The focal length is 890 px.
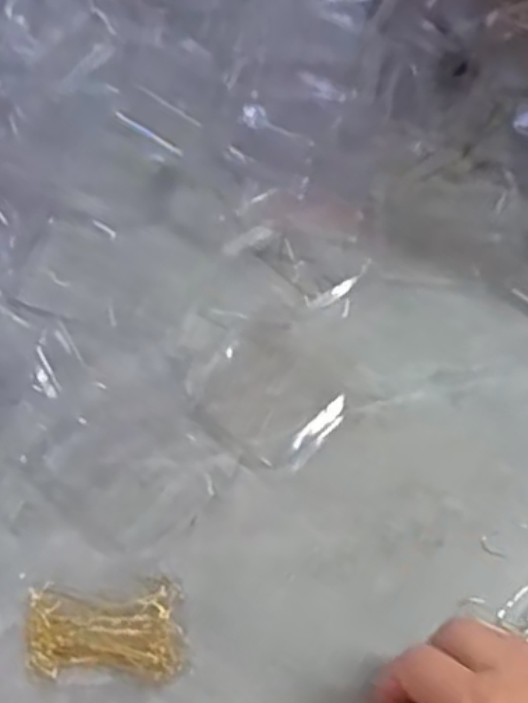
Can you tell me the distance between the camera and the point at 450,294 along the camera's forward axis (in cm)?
53.9

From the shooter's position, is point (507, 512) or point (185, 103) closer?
point (507, 512)

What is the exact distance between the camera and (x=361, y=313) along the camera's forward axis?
52.3 centimetres

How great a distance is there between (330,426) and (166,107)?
225 mm

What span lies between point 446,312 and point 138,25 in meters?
0.25

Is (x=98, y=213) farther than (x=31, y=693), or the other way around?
(x=98, y=213)

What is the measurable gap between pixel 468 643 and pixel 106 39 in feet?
1.28

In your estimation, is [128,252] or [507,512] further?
[128,252]

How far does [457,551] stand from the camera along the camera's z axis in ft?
1.47

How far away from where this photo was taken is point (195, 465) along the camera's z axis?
45.6 cm

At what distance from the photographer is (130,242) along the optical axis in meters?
0.53

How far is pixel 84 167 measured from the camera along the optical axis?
534 millimetres

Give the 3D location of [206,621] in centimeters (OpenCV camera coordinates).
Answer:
(-2.7, 12.9, 41.2)

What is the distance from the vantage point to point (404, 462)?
47.5cm

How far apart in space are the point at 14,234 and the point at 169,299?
0.10m

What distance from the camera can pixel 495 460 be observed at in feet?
1.58

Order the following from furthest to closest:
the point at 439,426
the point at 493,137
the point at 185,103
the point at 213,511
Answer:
the point at 493,137, the point at 185,103, the point at 439,426, the point at 213,511

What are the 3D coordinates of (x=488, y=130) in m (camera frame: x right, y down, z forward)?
(0.141, -0.140, 0.624)

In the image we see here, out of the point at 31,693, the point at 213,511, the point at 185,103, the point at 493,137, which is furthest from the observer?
the point at 493,137

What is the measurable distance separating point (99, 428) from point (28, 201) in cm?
14.5

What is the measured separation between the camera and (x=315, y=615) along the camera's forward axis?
419 mm

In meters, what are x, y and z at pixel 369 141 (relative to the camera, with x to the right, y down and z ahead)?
(0.061, -0.125, 0.572)

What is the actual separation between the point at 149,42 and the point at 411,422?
0.27 m
